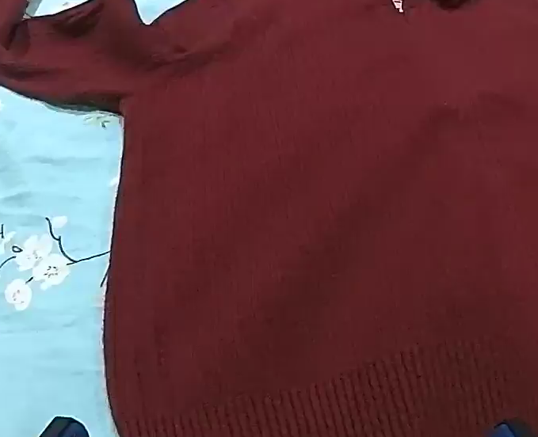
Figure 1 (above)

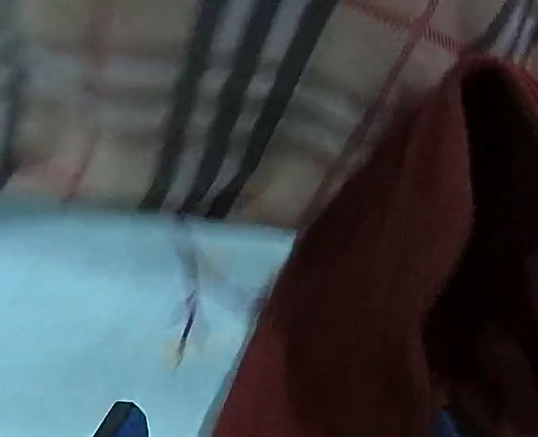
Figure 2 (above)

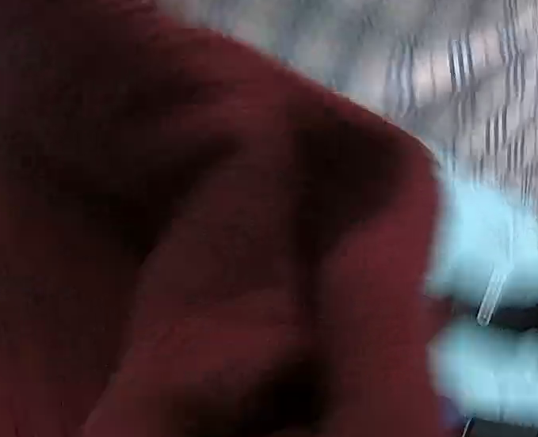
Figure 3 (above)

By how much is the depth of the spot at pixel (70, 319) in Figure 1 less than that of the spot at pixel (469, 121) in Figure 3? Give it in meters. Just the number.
0.416
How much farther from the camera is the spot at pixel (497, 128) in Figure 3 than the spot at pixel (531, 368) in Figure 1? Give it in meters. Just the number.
0.526
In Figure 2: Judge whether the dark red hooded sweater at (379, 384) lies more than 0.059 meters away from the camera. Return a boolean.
True
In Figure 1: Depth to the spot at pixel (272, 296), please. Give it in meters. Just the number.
0.253
